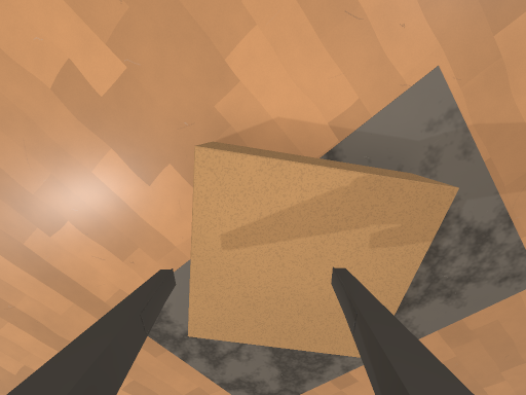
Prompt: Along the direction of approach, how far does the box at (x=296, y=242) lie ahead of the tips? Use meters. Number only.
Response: 0.025

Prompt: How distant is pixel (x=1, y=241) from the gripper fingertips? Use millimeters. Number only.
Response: 267

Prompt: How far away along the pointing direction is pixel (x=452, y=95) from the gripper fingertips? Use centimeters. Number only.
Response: 6.8

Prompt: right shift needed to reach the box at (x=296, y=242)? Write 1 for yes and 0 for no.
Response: 1

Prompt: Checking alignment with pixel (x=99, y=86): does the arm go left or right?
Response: left

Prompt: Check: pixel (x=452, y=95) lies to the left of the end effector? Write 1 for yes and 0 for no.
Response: 0

